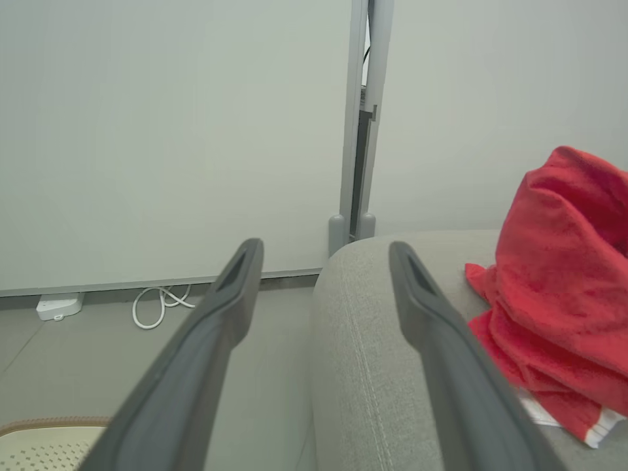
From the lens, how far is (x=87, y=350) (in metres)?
0.732

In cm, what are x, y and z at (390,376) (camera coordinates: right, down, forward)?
(7.0, 13.0, 29.0)

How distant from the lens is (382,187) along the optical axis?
2.548 ft

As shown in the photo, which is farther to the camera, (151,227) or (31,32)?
(151,227)

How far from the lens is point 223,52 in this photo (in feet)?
1.927

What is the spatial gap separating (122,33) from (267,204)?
0.414 metres

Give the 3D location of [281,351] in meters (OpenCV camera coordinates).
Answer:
(-0.076, 0.268, 0.740)

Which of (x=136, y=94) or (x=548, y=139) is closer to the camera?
(x=136, y=94)

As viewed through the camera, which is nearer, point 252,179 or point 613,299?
point 613,299

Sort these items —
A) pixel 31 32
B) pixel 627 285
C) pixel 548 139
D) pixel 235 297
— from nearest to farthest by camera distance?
pixel 235 297 → pixel 627 285 → pixel 31 32 → pixel 548 139

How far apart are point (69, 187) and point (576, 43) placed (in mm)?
1121

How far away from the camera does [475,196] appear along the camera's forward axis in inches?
32.07

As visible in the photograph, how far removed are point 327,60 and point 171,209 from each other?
46.4 cm

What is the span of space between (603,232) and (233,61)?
61.8cm

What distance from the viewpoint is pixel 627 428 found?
8.64 inches

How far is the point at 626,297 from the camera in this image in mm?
191

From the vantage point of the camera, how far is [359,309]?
0.374 meters

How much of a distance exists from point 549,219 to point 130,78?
2.262 ft

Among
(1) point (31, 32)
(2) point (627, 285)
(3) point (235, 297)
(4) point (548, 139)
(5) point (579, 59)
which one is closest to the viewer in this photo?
(3) point (235, 297)

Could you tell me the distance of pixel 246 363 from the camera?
0.712 meters

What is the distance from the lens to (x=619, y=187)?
0.193 meters

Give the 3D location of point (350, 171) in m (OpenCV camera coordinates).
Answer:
(0.085, -0.150, 0.744)

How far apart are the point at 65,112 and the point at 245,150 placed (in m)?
0.340
